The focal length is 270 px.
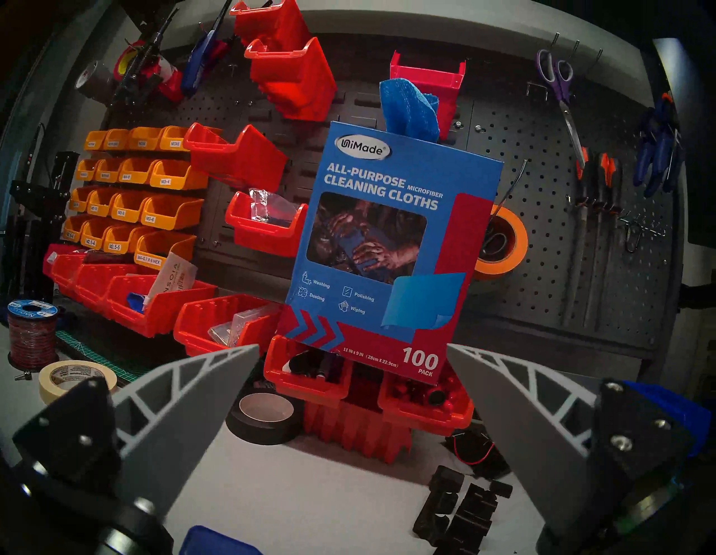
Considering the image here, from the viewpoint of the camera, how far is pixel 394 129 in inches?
12.19

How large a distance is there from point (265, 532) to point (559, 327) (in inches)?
19.74

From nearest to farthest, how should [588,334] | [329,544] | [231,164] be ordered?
[329,544] < [231,164] < [588,334]

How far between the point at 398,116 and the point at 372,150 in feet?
0.217

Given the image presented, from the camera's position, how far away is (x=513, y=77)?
0.441 metres

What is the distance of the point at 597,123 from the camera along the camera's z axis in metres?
0.412

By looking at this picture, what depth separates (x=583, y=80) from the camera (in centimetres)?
41.5

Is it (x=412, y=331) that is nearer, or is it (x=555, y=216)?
(x=412, y=331)

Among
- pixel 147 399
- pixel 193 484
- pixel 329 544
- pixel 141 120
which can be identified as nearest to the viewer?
pixel 147 399

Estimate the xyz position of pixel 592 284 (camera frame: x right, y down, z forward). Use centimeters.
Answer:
(39.9, 1.6, 39.9)

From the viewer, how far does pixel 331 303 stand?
282 mm

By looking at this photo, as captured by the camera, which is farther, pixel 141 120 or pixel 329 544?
pixel 141 120

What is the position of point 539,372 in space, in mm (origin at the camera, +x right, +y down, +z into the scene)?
(52, 27, 69)

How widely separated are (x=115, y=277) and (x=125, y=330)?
0.237 m

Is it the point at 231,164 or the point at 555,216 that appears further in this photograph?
the point at 555,216

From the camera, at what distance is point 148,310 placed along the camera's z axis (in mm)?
351

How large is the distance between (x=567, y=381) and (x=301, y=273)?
253 mm

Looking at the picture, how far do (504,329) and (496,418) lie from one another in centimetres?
43.0

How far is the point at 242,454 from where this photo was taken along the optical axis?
305 millimetres

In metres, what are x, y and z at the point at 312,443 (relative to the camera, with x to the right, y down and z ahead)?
(-0.056, 0.233, 0.358)

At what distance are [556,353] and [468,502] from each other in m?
0.311

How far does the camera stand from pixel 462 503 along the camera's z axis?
9.98 inches

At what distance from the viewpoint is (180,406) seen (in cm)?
6.4
